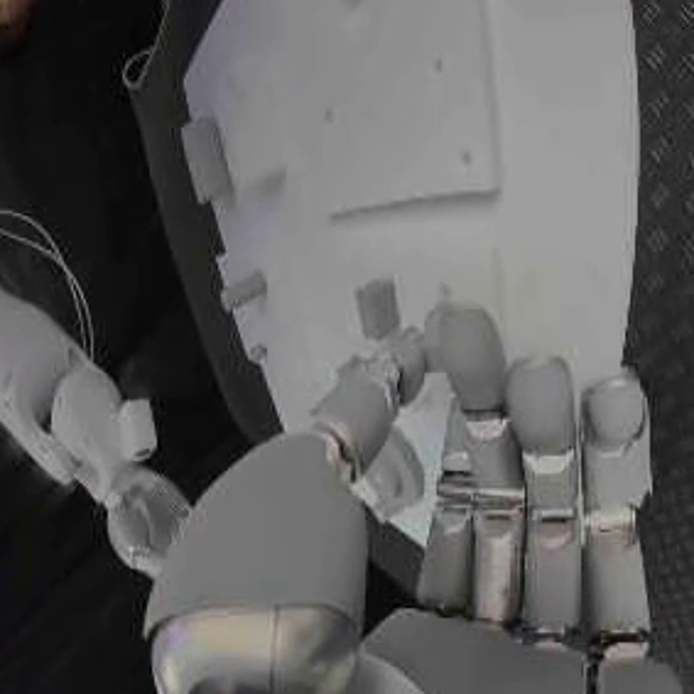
> what is distance of the point at (633, 204) to the camera
Answer in cm. A rough figure will do. Don't use digits.
Eight centimetres.
> Work out how far the point at (633, 204) is from the point at (602, 87). Answer in cm. A rough figure will do. Don't use digits.
Three centimetres.
> I'd like the distance from the camera to the point at (602, 87). Answer in cm. A rough figure will do. Don't use digits.
Eight centimetres.
> Could you estimate how far the point at (413, 253) is from the camera, in cm? A rough figure will do. Don't use digits.
Sixteen centimetres.
